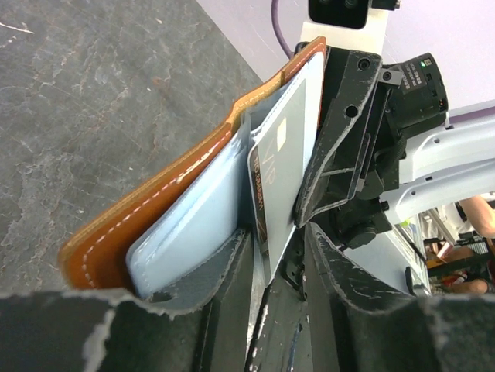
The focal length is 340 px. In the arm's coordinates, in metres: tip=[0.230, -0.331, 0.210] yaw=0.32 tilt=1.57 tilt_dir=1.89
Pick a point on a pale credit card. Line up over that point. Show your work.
Pale credit card: at (281, 178)
Where the gripper would land: (88, 327)
Offset right in the picture ≈ -0.009 m (measured in the arm's xy plane; from this camera angle, the point appears right of the landing spot)
Offset up in the picture ≈ 0.019 m
Picture right, in the arm's axes = (cos(yaw), sin(yaw)) = (cos(0.32), sin(0.32)) = (0.949, 0.315)
Picture up, in the arm's axes = (-sin(yaw), cos(yaw)) = (-0.315, 0.949)
Move = offset right × picture right + offset up × picture up = -0.009 × (0.949, 0.315) + 0.019 × (-0.315, 0.949) = (-0.015, 0.015) m
Goal = tip + move = (0.230, -0.331) + (-0.015, 0.015) = (0.215, -0.316) m
Distance to move = √((-0.015)² + 0.015²) = 0.021 m
Already lined up (within 0.02 m)? 0.021 ≥ 0.02, so no
